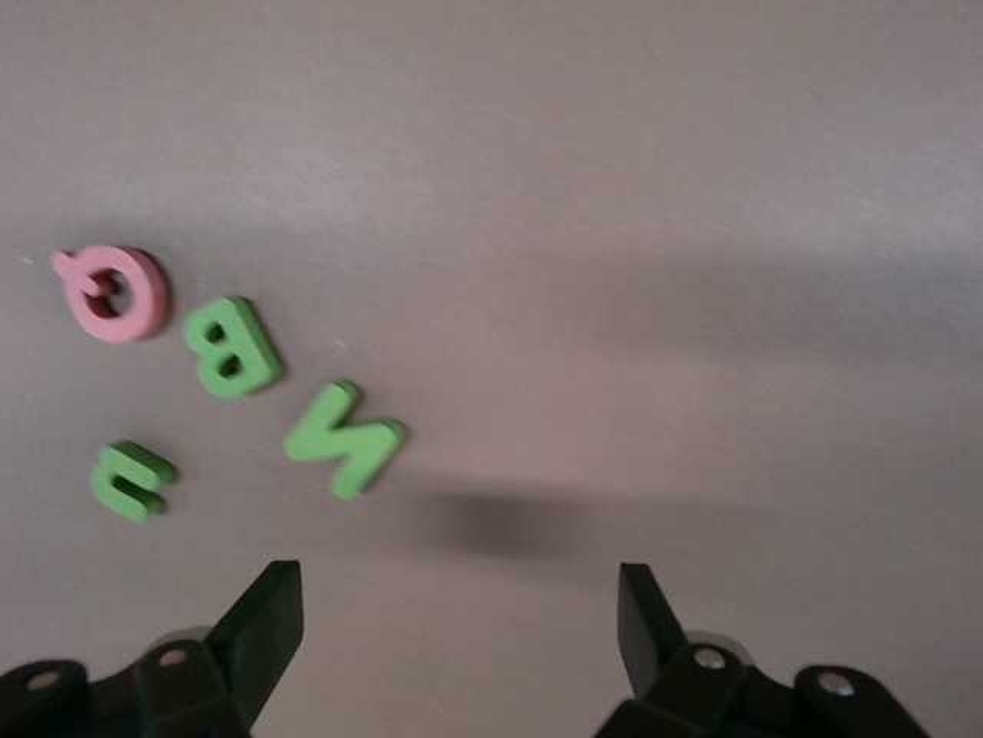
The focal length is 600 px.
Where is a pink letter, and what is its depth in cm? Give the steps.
Pixel: (83, 269)
Edge pixels: (67, 302), (165, 283)
Size in pixels = √((165 − 67)² + (302 − 283)²) = 100 px
Actual size ≈ 3.5 cm
Distance from the camera = focal length × actual size / size in pixels = 600 × 3.5 / 100 = 21.0 cm
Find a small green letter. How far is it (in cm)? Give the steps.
Pixel: (128, 472)
Edge pixels: (116, 510), (146, 451)
Size in pixels = √((146 − 116)² + (510 − 451)²) = 66 px
Actual size ≈ 2.5 cm
Distance from the camera = focal length × actual size / size in pixels = 600 × 2.5 / 66 = 22.7 cm
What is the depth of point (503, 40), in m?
0.175
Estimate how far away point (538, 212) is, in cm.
18.3
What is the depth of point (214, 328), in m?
0.200
